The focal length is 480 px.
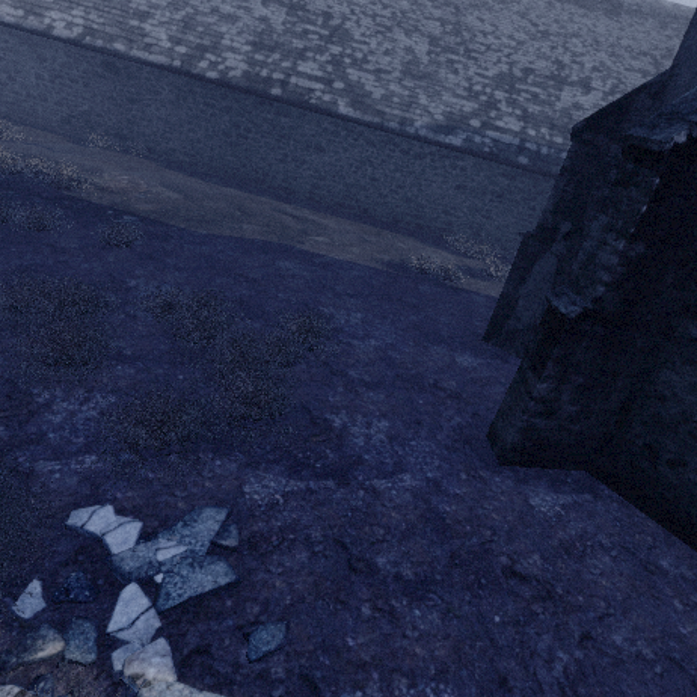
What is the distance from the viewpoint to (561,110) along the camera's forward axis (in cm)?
1507

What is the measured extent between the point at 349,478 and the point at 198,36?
53.1ft

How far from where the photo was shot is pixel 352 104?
15119 mm

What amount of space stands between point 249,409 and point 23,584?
2763mm

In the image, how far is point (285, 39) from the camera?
16.0m

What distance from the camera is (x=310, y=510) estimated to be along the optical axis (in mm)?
5006

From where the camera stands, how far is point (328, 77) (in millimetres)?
15471

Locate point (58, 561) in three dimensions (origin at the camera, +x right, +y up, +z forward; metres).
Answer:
(-2.30, -1.72, 4.15)

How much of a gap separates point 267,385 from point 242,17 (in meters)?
15.2

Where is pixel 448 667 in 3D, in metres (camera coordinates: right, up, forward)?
(0.83, -2.58, 3.83)

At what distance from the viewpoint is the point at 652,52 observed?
52.8ft

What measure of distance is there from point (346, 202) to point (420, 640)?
14383 millimetres

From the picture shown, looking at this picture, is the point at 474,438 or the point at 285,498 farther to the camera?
the point at 474,438

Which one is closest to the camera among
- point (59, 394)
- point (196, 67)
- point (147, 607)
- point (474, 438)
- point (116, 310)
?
point (147, 607)

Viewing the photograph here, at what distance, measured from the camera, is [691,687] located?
3.95 meters

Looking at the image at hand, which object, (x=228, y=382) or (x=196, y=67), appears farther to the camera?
(x=196, y=67)

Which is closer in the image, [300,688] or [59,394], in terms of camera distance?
[300,688]

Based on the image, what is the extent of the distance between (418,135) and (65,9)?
38.9 ft

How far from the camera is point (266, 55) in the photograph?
1575 centimetres

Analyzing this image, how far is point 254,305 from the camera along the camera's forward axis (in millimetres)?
8863

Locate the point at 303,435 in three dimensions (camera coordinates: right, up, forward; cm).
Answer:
(-51, -106, 601)

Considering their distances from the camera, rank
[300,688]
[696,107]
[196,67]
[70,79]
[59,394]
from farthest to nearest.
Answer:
[70,79], [196,67], [59,394], [696,107], [300,688]

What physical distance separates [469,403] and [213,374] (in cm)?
376
